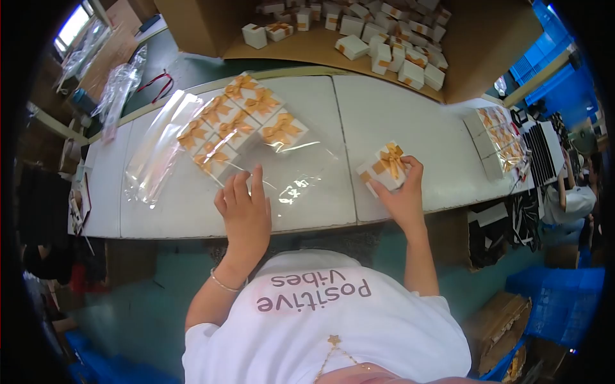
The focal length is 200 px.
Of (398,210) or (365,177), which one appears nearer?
(398,210)

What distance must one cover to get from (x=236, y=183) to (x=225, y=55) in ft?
1.626

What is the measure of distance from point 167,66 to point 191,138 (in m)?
0.527

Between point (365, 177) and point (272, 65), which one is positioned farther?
point (272, 65)

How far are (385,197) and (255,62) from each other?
511 mm

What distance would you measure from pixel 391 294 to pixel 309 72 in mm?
542

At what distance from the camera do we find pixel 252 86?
0.361 metres

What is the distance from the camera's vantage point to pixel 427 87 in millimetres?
455

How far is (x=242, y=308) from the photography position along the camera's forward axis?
22.5 cm

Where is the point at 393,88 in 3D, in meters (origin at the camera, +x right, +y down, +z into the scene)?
(0.228, -0.309, 0.474)

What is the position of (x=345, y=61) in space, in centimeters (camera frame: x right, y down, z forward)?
(9.0, -38.2, 46.0)

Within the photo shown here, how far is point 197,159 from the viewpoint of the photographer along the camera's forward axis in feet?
1.092

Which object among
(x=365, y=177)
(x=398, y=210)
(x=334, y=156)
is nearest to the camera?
(x=398, y=210)

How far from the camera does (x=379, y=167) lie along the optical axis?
0.323 metres

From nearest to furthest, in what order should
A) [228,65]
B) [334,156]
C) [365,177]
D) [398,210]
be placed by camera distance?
[398,210]
[365,177]
[334,156]
[228,65]

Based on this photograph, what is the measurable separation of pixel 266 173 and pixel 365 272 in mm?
275

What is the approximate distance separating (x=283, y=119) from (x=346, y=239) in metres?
0.403

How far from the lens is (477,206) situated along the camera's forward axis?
70.1cm

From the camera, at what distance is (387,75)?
46.3 centimetres

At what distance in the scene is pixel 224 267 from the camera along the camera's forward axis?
0.281 meters

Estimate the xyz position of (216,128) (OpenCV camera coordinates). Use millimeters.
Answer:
(-197, -135, 343)

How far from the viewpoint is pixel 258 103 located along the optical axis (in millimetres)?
354
